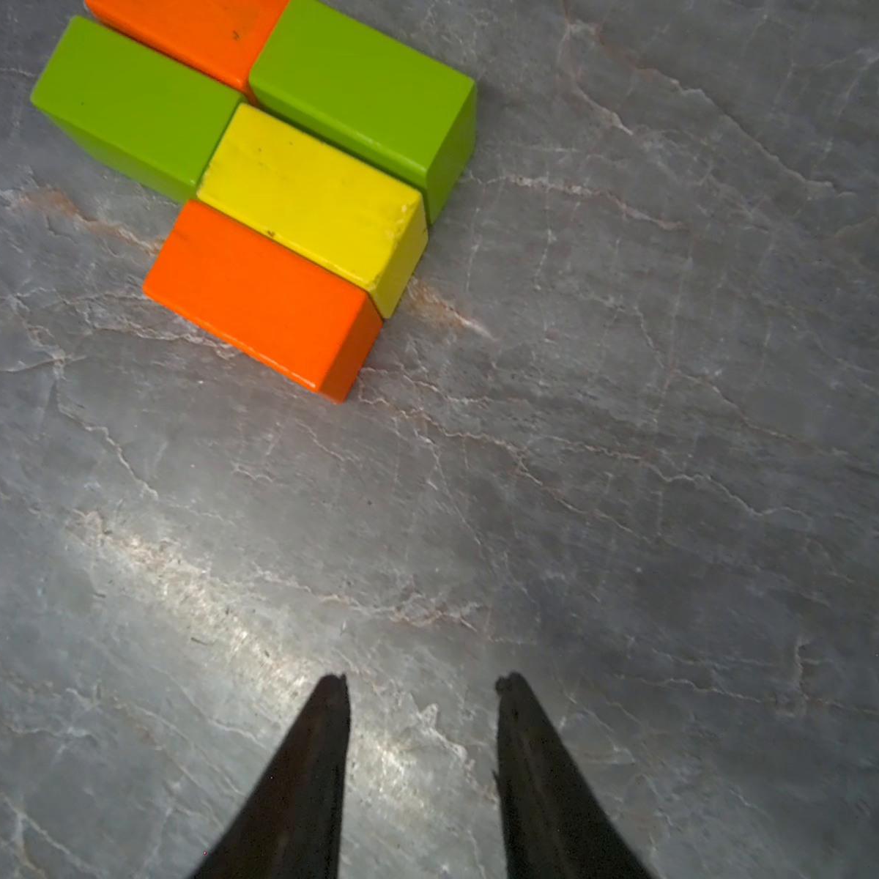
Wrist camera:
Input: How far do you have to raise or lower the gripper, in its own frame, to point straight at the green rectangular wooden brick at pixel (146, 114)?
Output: up: 100 millimeters
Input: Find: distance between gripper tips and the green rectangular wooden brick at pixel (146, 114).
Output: 166 millimeters
